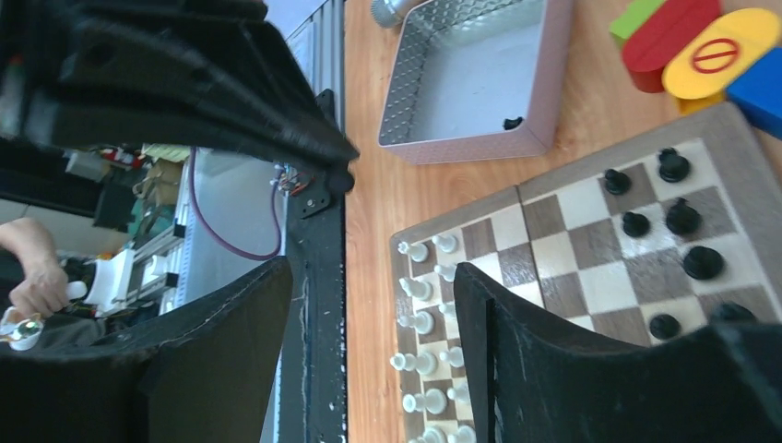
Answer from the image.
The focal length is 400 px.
- forward distance from the gripper tips along the tool axis to the board near (541, 237) (cm): 10.1
- approach-axis distance from the fingertips to the blue block near (756, 88) (cm): 12.5
- the blue block near (756, 88) sideways correction (cm; count right as positive): +22.2
